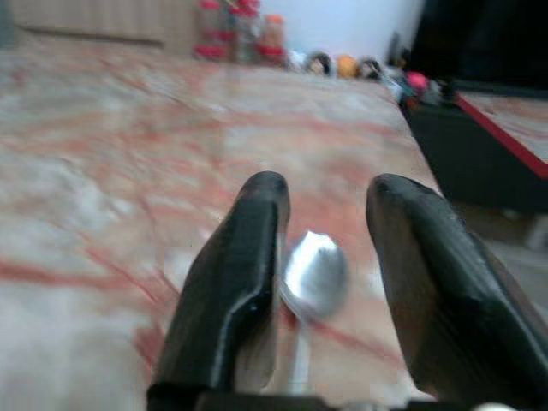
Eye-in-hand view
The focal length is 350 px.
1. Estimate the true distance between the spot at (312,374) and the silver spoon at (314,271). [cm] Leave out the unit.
5.6
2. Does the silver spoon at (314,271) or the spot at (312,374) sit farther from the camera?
silver spoon at (314,271)
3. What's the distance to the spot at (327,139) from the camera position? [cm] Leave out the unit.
45.0
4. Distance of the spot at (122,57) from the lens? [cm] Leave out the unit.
81.4
